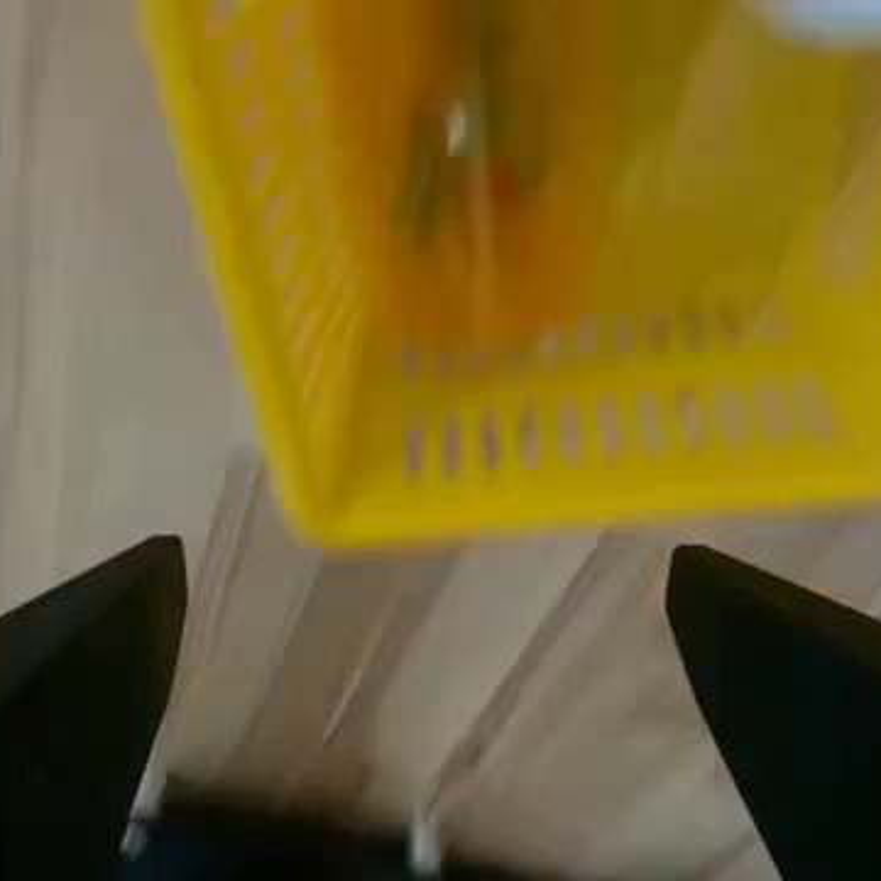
- EE-frame delta to the yellow basket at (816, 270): Right 7.5 cm; up 3.6 cm; forward 5.6 cm.
